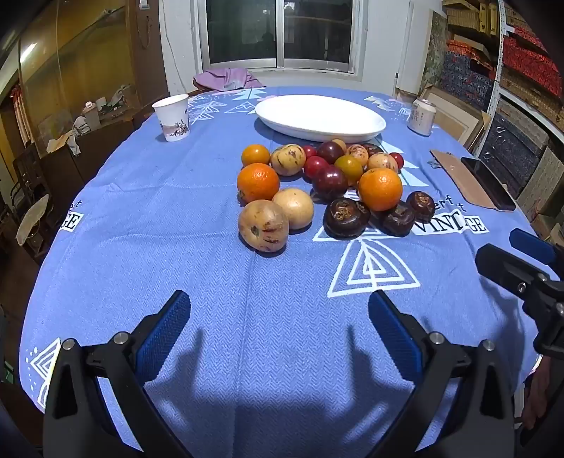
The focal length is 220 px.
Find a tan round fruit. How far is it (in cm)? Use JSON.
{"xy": [263, 221], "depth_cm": 17.2}
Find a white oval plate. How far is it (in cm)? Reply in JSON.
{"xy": [316, 118], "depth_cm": 40.6}
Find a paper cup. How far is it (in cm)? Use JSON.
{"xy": [171, 110], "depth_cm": 31.6}
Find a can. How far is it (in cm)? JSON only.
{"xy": [423, 112], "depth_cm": 37.4}
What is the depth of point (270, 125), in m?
0.33
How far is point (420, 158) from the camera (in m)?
0.33
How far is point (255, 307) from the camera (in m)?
0.16
